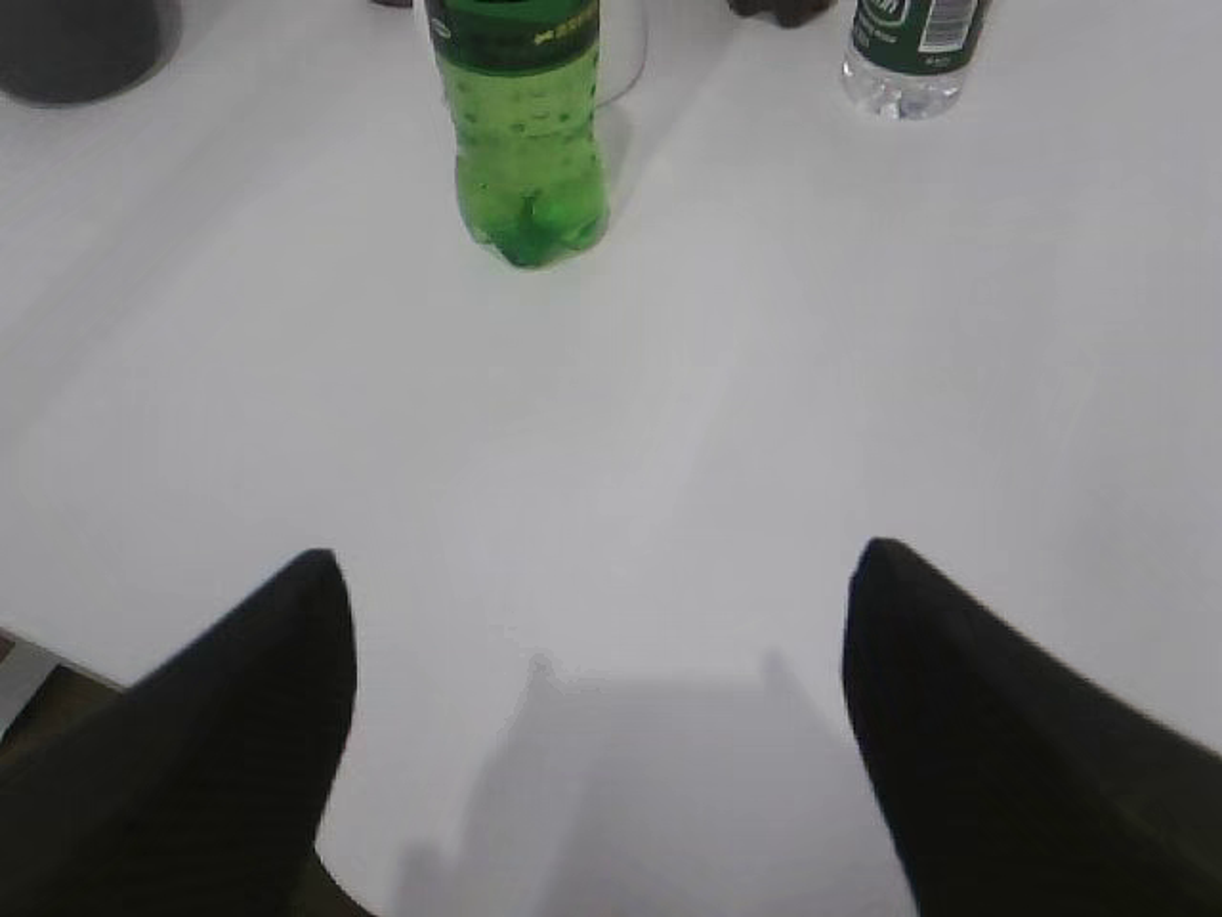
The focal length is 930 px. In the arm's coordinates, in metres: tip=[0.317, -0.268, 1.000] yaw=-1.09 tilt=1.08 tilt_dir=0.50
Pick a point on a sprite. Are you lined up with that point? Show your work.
Sprite: pixel (516, 58)
Where the gripper would land if lowered vertically: (624, 893)
Error right in the picture ≈ -0.027 m
Error up in the picture ≈ 0.224 m
Picture right, in the arm's axes = (cos(yaw), sin(yaw)) = (cos(-1.09), sin(-1.09)) = (0.462, -0.887)
Picture up, in the arm's axes = (-sin(yaw), cos(yaw)) = (0.887, 0.462)
Move = error right × picture right + error up × picture up = -0.027 × (0.462, -0.887) + 0.224 × (0.887, 0.462) = (0.186, 0.127) m
New position = tip + move = (0.317, -0.268) + (0.186, 0.127) = (0.503, -0.141) m
Distance to move = √(0.186² + 0.127²) = 0.225 m
Lined up (within 0.02 m)? 0.225 ≥ 0.02, so no
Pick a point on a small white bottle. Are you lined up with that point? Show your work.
Small white bottle: pixel (909, 46)
Where the gripper would land if lowered vertically: (624, 893)
Error right in the picture ≈ 0.132 m
Error up in the picture ≈ 0.322 m
Picture right, in the arm's axes = (cos(yaw), sin(yaw)) = (cos(-1.09), sin(-1.09)) = (0.462, -0.887)
Picture up, in the arm's axes = (-sin(yaw), cos(yaw)) = (0.887, 0.462)
Move = error right × picture right + error up × picture up = 0.132 × (0.462, -0.887) + 0.322 × (0.887, 0.462) = (0.347, 0.032) m
New position = tip + move = (0.317, -0.268) + (0.347, 0.032) = (0.664, -0.236) m
Distance to move = √(0.347² + 0.032²) = 0.348 m
Lined up (within 0.02 m)? 0.348 ≥ 0.02, so no
